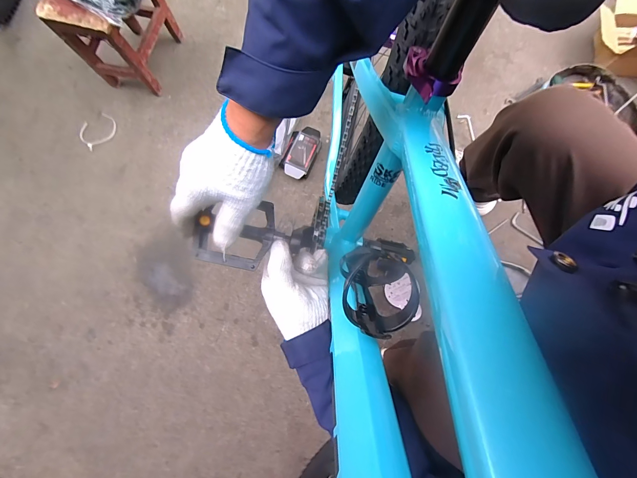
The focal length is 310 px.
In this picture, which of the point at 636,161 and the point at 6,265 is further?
the point at 6,265

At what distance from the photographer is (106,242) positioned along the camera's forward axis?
2.869ft

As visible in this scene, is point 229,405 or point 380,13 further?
point 229,405

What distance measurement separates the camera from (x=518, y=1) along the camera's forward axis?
13.7cm

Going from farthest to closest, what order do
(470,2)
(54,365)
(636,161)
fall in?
(54,365), (636,161), (470,2)

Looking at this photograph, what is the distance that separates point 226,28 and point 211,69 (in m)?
0.184

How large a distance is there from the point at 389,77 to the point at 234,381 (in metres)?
0.771

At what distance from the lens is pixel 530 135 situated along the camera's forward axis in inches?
16.35

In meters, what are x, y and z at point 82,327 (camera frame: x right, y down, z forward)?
(-0.645, 0.242, 0.835)

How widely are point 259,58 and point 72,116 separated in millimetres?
1098

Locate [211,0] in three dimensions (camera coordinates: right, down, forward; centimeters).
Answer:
(-37.5, -83.6, 107.4)

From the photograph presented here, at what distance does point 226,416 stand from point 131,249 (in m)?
0.524

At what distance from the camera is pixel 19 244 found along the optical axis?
0.895m

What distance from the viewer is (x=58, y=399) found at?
0.797 meters

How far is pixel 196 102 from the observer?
3.245 feet

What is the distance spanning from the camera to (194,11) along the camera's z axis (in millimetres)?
1069

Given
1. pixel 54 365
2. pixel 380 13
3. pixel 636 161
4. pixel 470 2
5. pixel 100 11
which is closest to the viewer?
pixel 380 13

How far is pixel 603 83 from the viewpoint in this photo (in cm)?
89.6

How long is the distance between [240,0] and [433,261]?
129.1 centimetres

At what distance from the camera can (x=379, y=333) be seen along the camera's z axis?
0.292 m

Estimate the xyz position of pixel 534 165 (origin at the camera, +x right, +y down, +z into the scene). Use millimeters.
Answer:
(300, -101, 424)

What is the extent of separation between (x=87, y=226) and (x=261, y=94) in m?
0.925
